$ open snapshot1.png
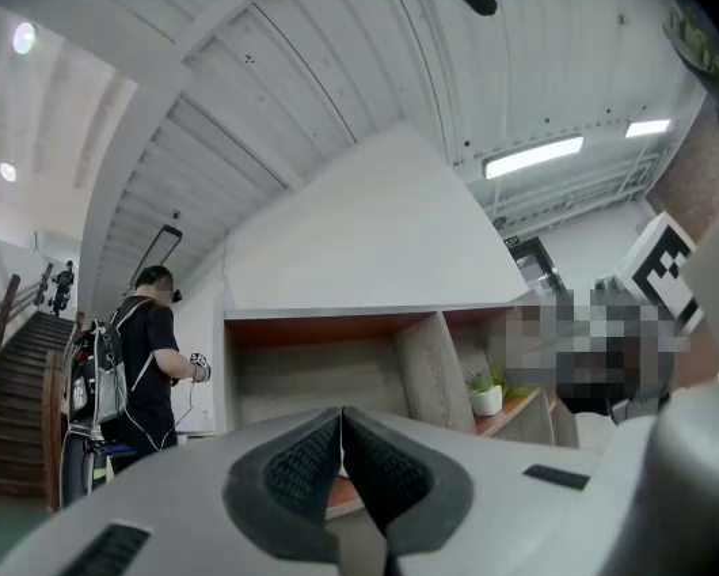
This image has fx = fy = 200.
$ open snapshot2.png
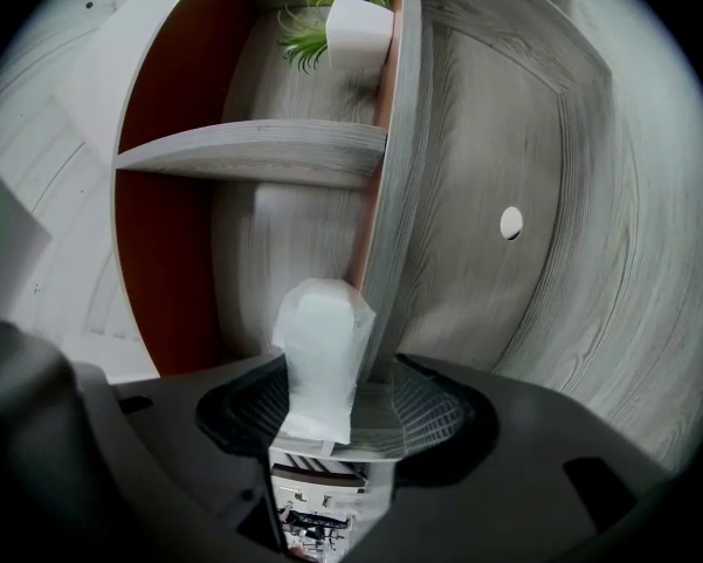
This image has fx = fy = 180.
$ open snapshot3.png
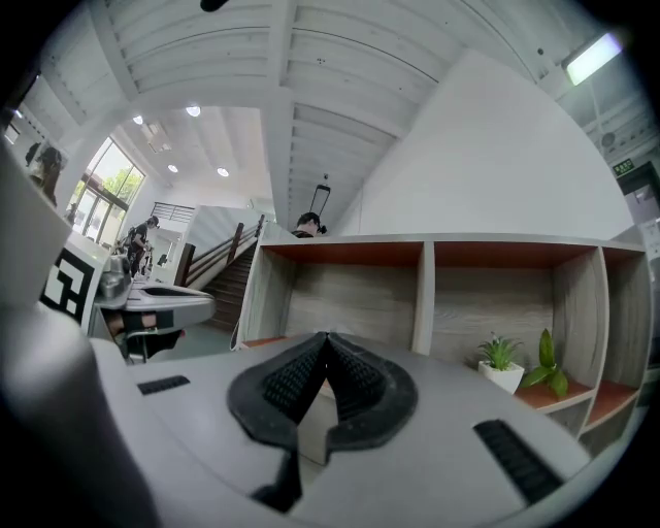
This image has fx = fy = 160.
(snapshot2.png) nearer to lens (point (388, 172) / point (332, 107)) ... point (388, 172)
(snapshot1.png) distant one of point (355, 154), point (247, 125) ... point (355, 154)
